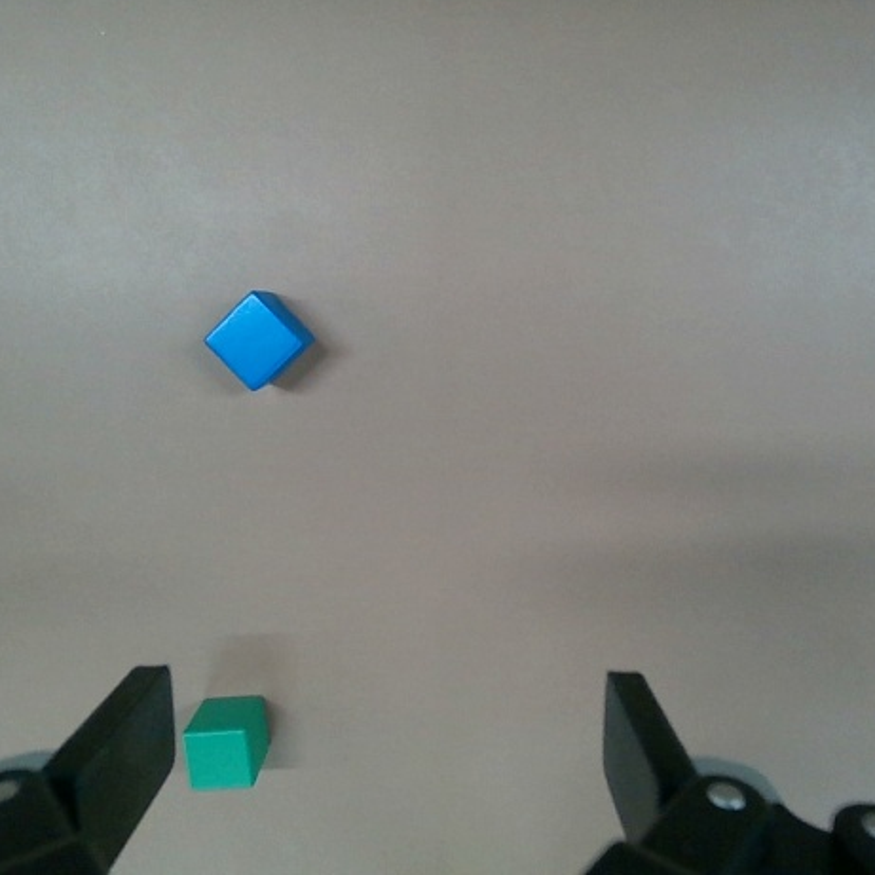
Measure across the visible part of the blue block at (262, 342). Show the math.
True size ≈ 5.3 cm
Opposite edges: (231, 311), (287, 367)
Apparent size = sqrt((287 - 231)^2 + (367 - 311)^2) = 79 px
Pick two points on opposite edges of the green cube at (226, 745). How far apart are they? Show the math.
True size ≈ 6.7 cm
Opposite edges: (226, 697), (226, 788)
Apparent size = 788 - 697 = 91 px
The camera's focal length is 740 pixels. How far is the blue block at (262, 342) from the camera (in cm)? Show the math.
Distance from the camera = focal length * true size / apparent size = 740 * 5.3 / 79 = 49.6 cm
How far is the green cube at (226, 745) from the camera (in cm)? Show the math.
Distance from the camera = focal length * true size / apparent size = 740 * 6.7 / 91 = 54.5 cm
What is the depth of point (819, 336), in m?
0.541
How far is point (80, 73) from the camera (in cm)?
51.4
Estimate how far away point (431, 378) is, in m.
0.550
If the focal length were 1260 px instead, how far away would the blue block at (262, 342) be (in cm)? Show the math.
Distance from the camera = focal length * true size / apparent size = 1260 * 5.3 / 79 = 84.5 cm
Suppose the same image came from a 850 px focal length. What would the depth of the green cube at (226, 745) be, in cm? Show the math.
Distance from the camera = focal length * true size / apparent size = 850 * 6.7 / 91 = 62.6 cm
